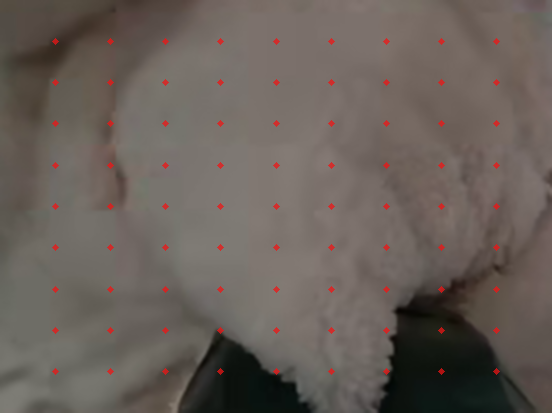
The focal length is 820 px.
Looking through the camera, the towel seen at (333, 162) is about 0.07 metres away.
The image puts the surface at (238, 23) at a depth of 0.08 metres.
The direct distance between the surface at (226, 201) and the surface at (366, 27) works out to 0.02 metres.
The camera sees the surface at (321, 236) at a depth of 0.07 metres.
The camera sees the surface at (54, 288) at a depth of 0.10 metres.
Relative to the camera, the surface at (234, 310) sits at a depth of 0.07 metres.
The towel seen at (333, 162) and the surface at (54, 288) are 0.05 metres apart.
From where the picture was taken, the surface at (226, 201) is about 0.07 metres away.
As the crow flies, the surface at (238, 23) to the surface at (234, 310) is 0.03 metres.
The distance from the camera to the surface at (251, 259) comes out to 0.07 metres.
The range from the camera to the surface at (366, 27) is 0.08 metres.
